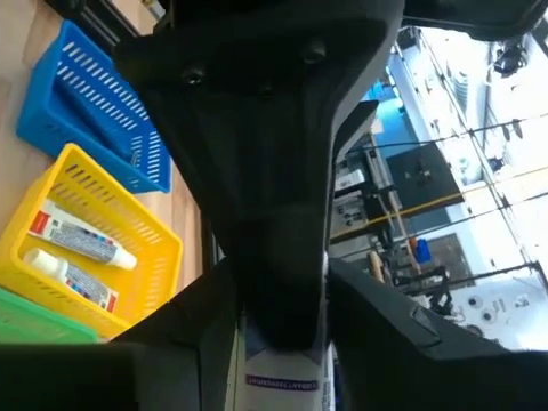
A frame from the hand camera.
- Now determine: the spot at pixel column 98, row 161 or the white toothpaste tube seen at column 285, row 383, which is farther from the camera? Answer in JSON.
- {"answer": "spot at pixel column 98, row 161"}
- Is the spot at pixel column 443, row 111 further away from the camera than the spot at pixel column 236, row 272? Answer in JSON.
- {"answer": true}
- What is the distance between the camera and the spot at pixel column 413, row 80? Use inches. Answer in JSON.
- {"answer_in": 150.4}
